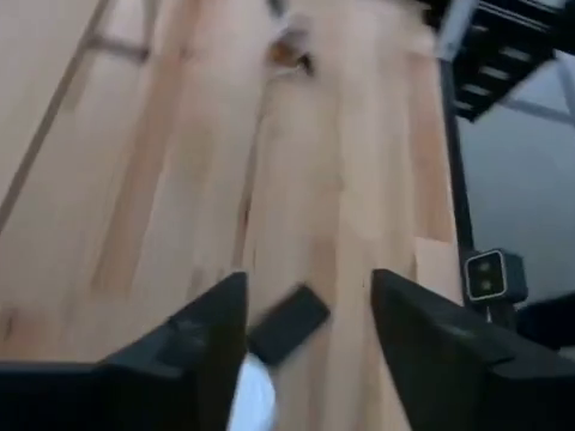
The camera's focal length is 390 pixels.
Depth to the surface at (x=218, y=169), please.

Around 0.371 m.

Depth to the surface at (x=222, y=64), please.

Around 0.421 m.

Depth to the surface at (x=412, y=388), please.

Around 0.082 m.

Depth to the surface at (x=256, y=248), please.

Around 0.352 m.

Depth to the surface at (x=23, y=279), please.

Around 0.283 m.

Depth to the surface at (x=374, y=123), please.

Around 0.455 m.

